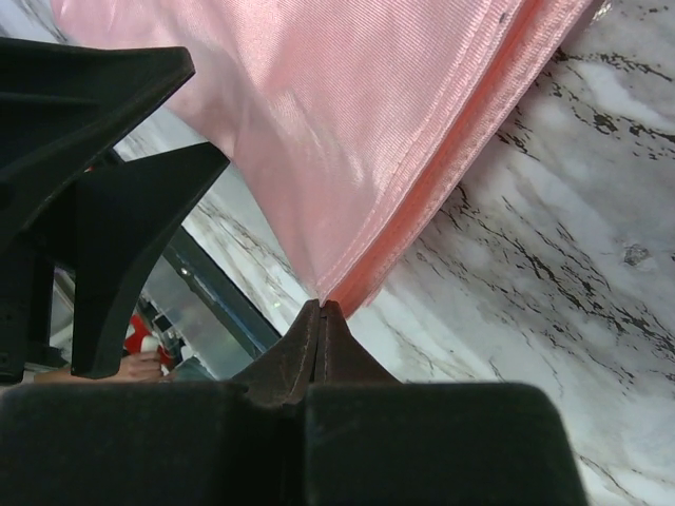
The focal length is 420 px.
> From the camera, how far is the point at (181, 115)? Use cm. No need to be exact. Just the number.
20
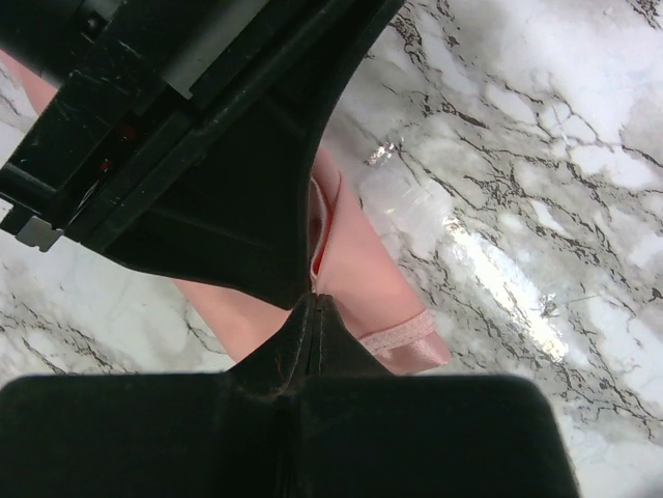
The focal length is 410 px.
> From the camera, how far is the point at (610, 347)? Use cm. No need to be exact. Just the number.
17
